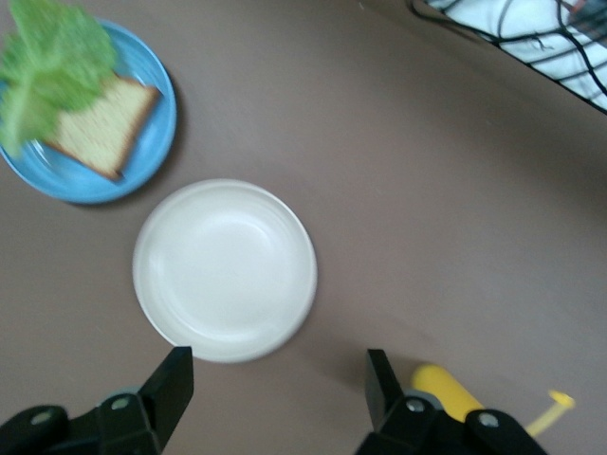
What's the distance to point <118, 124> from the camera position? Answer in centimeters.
about 40.3 cm
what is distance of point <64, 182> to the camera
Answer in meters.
about 0.408 m
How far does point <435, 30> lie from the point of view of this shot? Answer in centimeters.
about 43.9 cm
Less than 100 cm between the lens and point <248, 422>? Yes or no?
yes
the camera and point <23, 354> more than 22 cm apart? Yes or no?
yes
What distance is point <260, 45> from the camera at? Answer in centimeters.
about 43.1 cm
